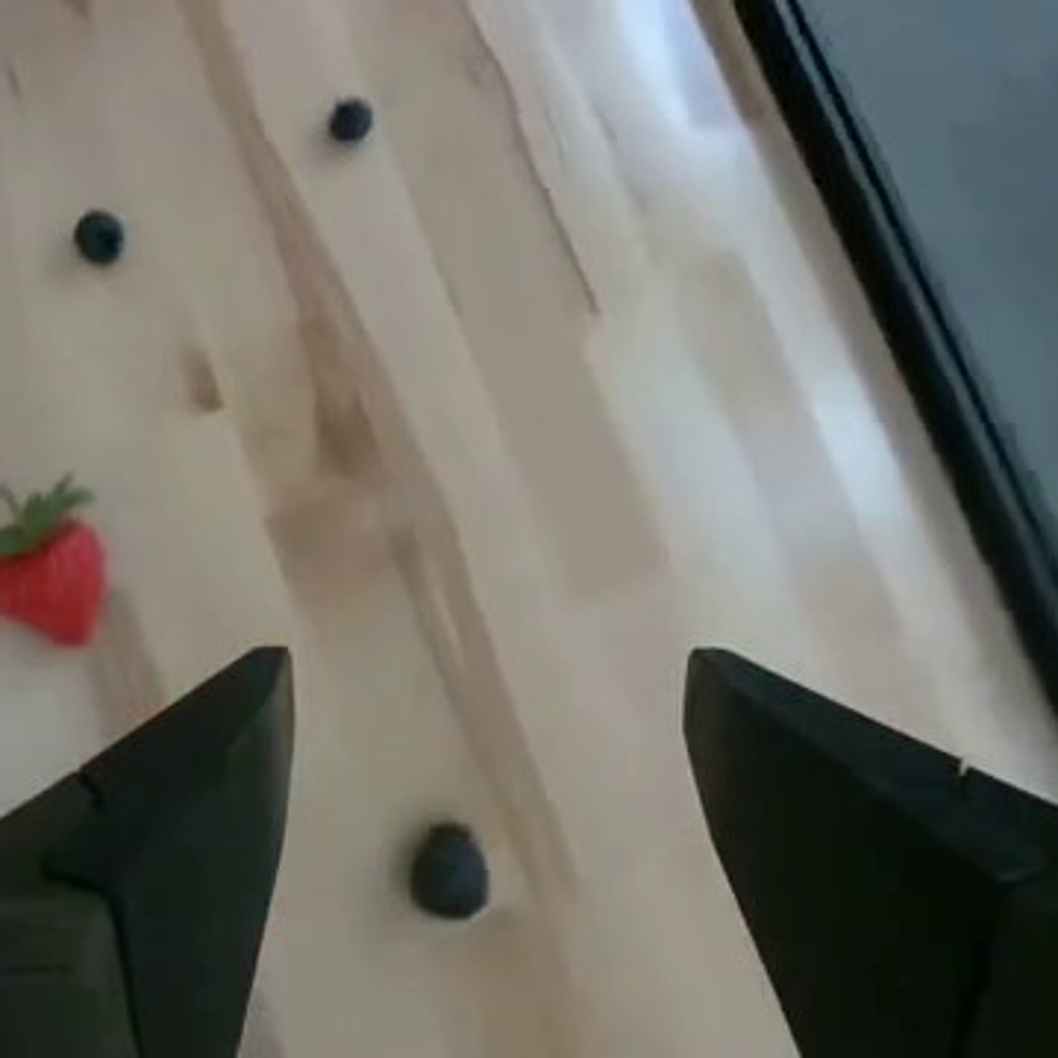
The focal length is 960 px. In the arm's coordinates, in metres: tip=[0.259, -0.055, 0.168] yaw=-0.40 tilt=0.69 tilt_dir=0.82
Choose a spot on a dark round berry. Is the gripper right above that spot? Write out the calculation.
Dark round berry: at (451, 871)
Going straight down, the gripper lands at: (281, 759)
Offset right in the image ≈ 0.049 m
Offset up in the image ≈ -0.031 m
Image right, in the arm's axes = (cos(yaw), sin(yaw)) = (cos(-0.40), sin(-0.40)) = (0.921, -0.389)
Image up, in the arm's axes = (-sin(yaw), cos(yaw)) = (0.389, 0.921)
Move = offset right × image right + offset up × image up = 0.049 × (0.921, -0.389) + (-0.031) × (0.389, 0.921) = (0.033, -0.048) m
New position = tip + move = (0.259, -0.055) + (0.033, -0.048) = (0.292, -0.103) m
Length of the move = √(0.033² + (-0.048)²) = 0.058 m
Lined up (within 0.02 m)? 0.058 ≥ 0.02, so no
